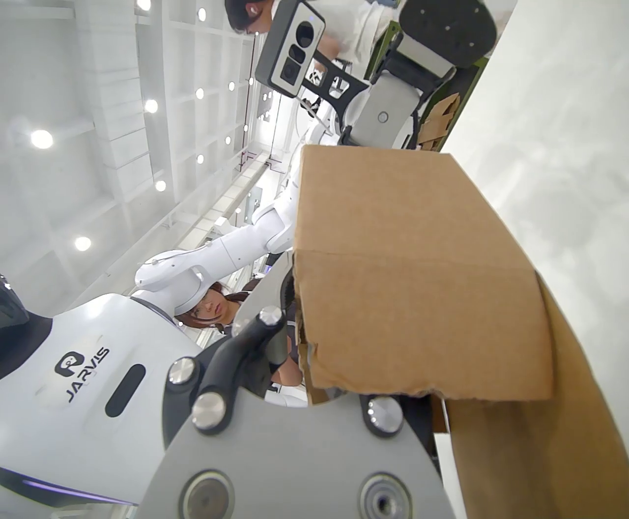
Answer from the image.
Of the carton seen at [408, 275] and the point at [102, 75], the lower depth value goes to the carton seen at [408, 275].
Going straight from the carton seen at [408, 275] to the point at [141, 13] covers 5.86 m.
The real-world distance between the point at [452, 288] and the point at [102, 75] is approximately 5.40 m.
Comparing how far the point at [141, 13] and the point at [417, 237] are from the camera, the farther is the point at [141, 13].
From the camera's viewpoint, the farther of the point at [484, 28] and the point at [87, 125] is the point at [87, 125].
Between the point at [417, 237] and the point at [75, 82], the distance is 5.33 m.
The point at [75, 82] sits 3.22 m from the camera.
